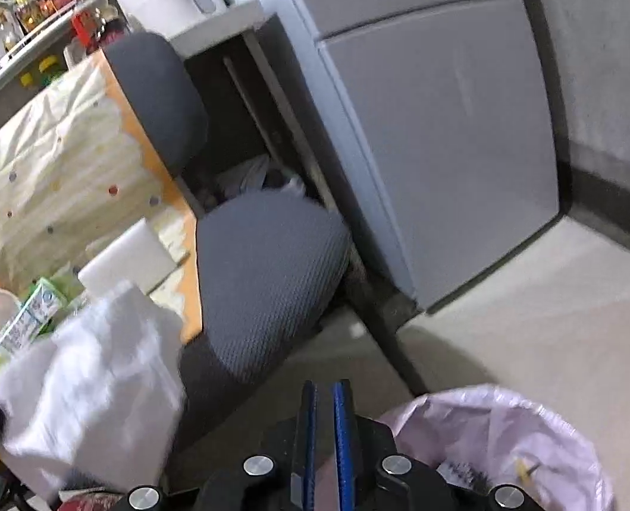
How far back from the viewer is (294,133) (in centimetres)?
68.4

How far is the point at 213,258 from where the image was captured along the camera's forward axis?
363 mm

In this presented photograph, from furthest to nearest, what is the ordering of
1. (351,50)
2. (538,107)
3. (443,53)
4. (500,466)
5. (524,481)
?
(538,107)
(443,53)
(351,50)
(500,466)
(524,481)

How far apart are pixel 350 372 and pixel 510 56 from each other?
30.24 inches

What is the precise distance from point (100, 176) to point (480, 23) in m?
0.719

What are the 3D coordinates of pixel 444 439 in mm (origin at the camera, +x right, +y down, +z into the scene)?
(138, 193, 336)

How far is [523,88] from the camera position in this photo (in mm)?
645

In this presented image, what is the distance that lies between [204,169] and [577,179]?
0.922 meters

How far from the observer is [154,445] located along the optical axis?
13.4cm

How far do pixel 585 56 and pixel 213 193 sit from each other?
852 mm

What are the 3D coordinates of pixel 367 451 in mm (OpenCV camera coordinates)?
(13, 49, 82)

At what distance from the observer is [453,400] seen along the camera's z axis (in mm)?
324

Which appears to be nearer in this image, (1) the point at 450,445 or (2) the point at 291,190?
(1) the point at 450,445

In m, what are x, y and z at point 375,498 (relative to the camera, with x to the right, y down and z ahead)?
(0.013, 0.053, 0.067)

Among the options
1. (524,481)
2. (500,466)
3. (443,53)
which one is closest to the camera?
(524,481)

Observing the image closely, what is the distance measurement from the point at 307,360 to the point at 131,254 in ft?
1.863

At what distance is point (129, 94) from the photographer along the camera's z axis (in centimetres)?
47.9

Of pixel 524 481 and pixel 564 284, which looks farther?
pixel 564 284

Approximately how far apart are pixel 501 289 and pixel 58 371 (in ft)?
2.766

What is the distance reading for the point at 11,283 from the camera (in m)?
0.467

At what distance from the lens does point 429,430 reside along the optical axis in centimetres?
33.3

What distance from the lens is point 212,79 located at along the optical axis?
36.41 inches

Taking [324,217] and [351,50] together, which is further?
[351,50]
